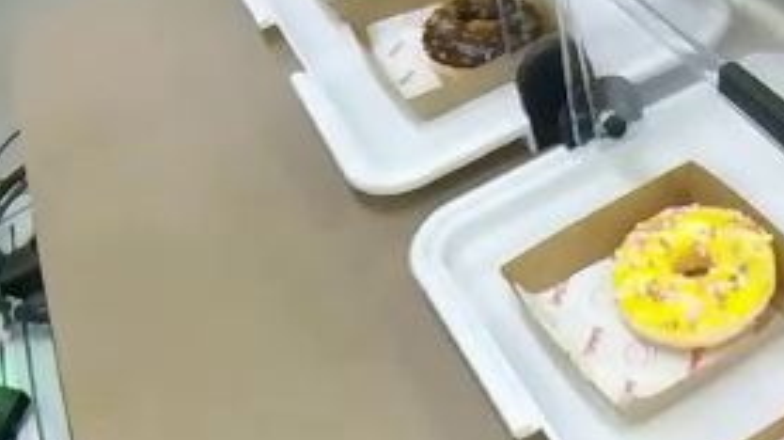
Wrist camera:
* **true width of the yellow sprinkled donut at (695, 269):** 9.1 centimeters.
* **sensor-to-yellow sprinkled donut at (695, 269) distance:** 58.3 centimeters.
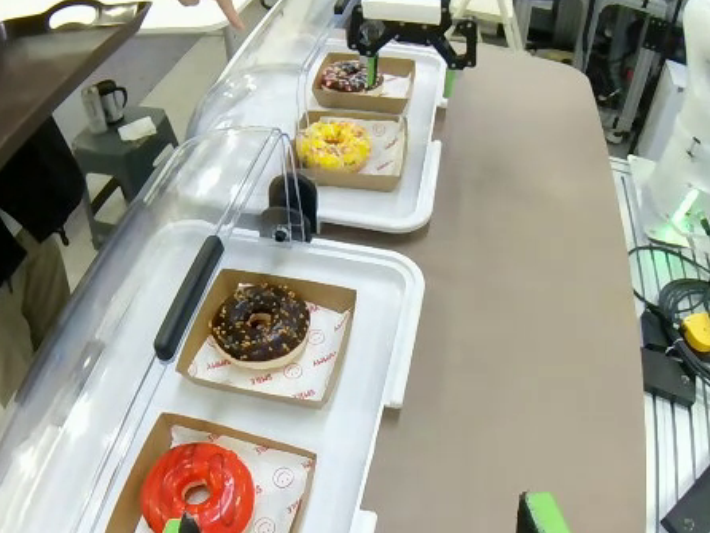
* **true width of the chocolate donut at (261, 323):** 9.2 centimeters.
* **sensor-to-red-glazed donut at (201, 465) distance:** 45.1 centimeters.
